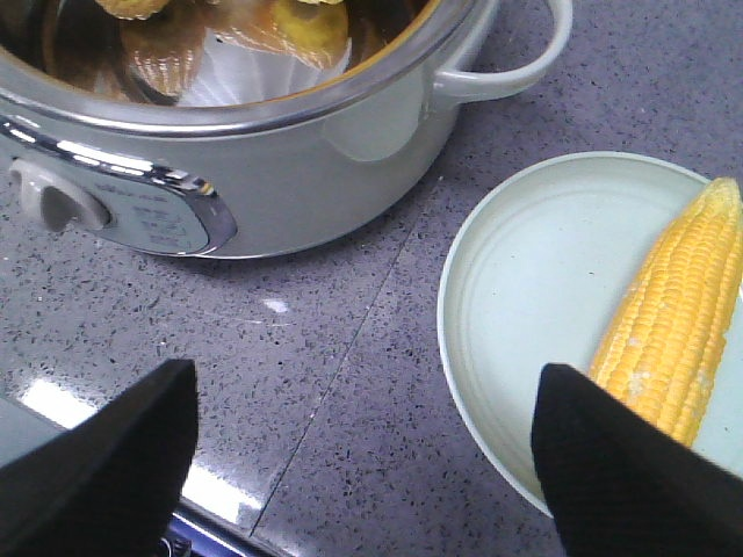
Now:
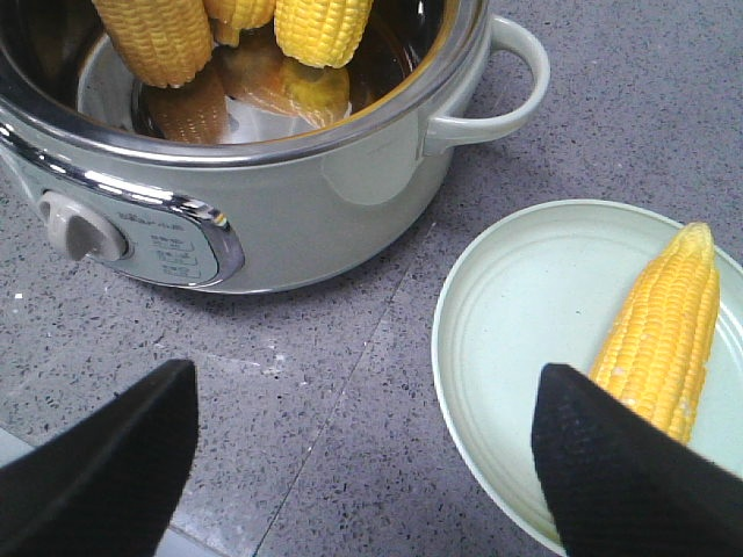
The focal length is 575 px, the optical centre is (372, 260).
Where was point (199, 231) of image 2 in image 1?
[183, 203]
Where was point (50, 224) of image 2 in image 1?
[22, 194]
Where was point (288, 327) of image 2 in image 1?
[288, 291]
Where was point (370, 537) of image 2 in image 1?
[374, 504]
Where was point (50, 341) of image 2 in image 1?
[41, 306]
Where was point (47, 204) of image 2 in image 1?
[17, 173]
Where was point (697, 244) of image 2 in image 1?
[723, 202]
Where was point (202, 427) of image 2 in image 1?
[202, 394]
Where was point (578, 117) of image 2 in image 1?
[599, 55]
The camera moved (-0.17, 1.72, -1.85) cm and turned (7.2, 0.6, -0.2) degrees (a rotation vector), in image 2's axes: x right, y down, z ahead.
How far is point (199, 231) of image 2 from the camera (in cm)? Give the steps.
In image 1: (183, 203)
Lens distortion: small
Without the rotation = (183, 203) rotated by (-7.2, -0.6, 0.2) degrees = (177, 275)
Shift in y = 275 - 231 = 44 px
Pixels from centre = 275 - 260 = 15 px
Depth = (focal length * move down - pixels from centre * move ahead) / shift = (575 * 1.72 - 15 * (-1.85)) / 44 = (989 - (-27.75)) / 44 = 1016.75 / 44 = 23.1 cm
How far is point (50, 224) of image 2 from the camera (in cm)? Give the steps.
In image 1: (22, 194)
Lens distortion: small
Without the rotation = (22, 194) rotated by (-7.2, -0.6, 0.2) degrees = (16, 265)
Shift in y = 265 - 224 = 41 px
Pixels from centre = 265 - 260 = 5 px
Depth = (focal length * move down - pixels from centre * move ahead) / shift = (575 * 1.72 - 5 * (-1.85)) / 41 = (989 - (-9.25)) / 41 = 998.25 / 41 = 24.3 cm
